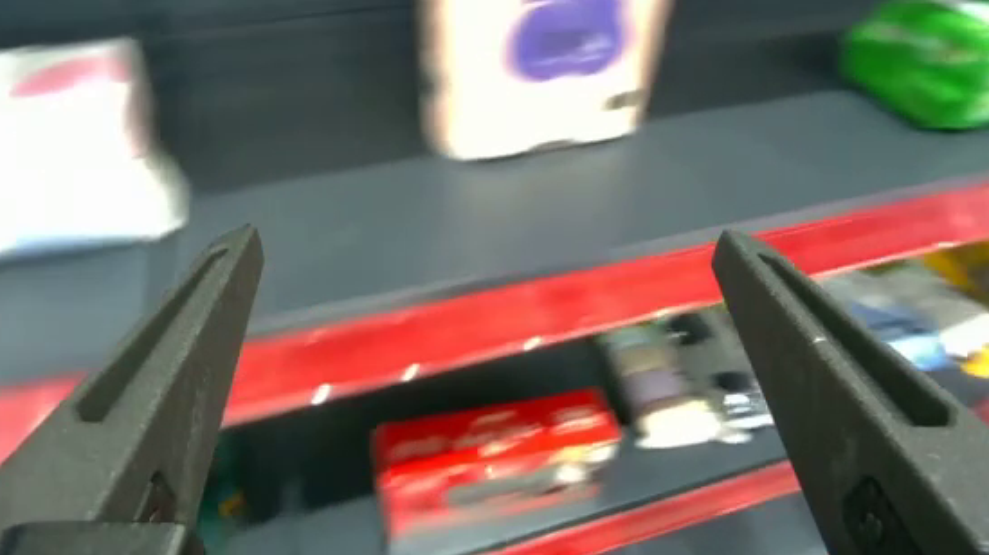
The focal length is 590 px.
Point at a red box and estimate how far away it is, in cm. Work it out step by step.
Pixel: (487, 462)
Endpoints: (377, 481), (619, 436)
Apparent size = √((619 − 377)² + (481 − 436)²) = 246 px
Actual size ≈ 25.2 cm
Depth = focal length × actual size / apparent size = 590 × 25.2 / 246 = 60.4 cm
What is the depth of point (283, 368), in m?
0.327
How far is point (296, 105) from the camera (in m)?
0.503
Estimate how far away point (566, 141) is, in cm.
43.9
